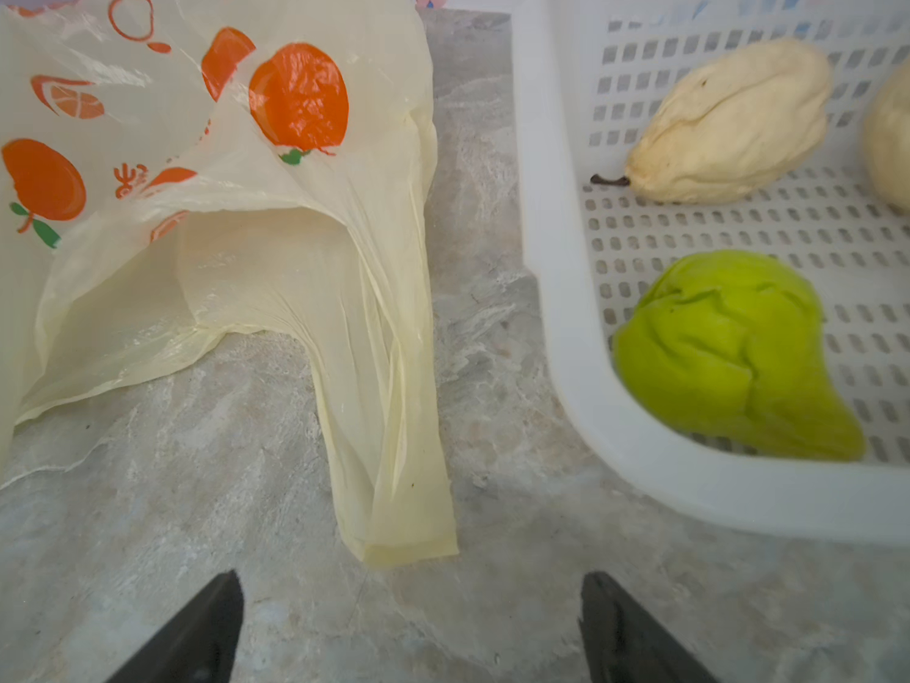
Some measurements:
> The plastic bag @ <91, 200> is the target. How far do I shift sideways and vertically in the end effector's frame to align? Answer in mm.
Move 171 mm to the left and 63 mm up.
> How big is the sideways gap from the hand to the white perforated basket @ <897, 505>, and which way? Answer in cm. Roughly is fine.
Roughly 9 cm to the right.
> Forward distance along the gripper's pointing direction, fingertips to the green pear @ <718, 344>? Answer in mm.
That'd be 68 mm.
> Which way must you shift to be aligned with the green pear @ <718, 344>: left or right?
That's right.
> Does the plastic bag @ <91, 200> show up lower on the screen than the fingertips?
No.
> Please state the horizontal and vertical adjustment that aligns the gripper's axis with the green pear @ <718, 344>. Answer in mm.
The in-plane displacement from the gripper axis to the green pear @ <718, 344> amounts to 103 mm to the right and 30 mm up.
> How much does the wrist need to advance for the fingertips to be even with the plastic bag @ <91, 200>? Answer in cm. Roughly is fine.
It's 16 cm.
